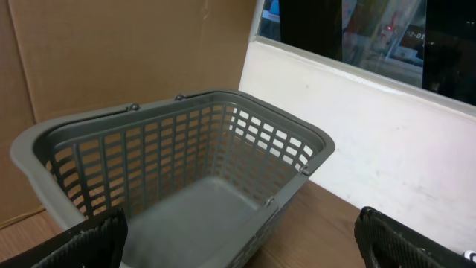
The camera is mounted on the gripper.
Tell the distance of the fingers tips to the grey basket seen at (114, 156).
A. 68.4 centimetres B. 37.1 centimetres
B
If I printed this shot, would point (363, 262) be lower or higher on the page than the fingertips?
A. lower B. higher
A
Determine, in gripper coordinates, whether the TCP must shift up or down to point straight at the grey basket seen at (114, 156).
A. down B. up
A
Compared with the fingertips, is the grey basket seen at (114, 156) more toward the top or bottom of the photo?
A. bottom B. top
B
